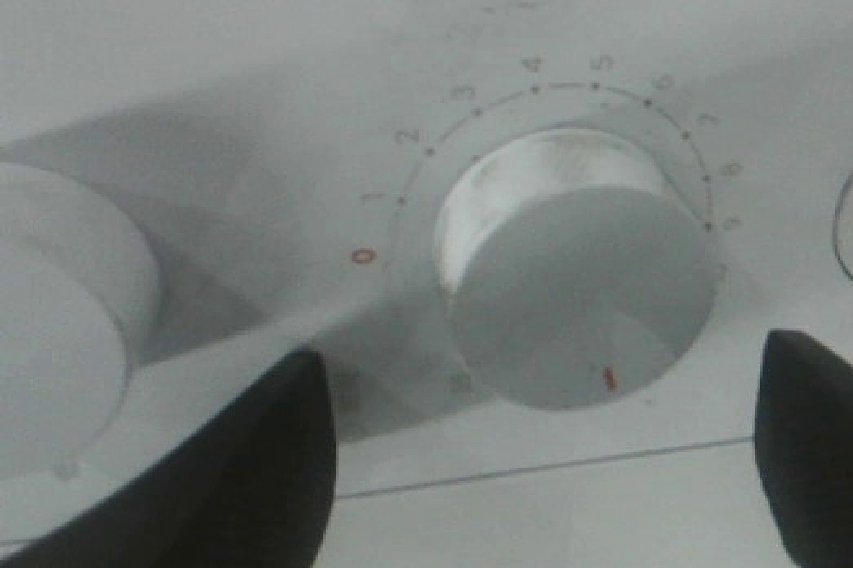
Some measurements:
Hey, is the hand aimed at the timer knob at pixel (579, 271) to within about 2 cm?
No.

